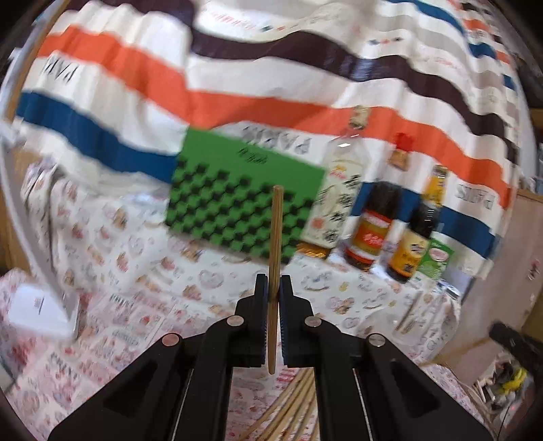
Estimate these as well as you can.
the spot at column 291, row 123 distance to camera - 0.339 m
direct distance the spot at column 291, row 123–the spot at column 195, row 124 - 0.166 m
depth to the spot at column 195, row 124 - 0.270 m
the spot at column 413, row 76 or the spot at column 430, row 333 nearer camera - the spot at column 413, row 76
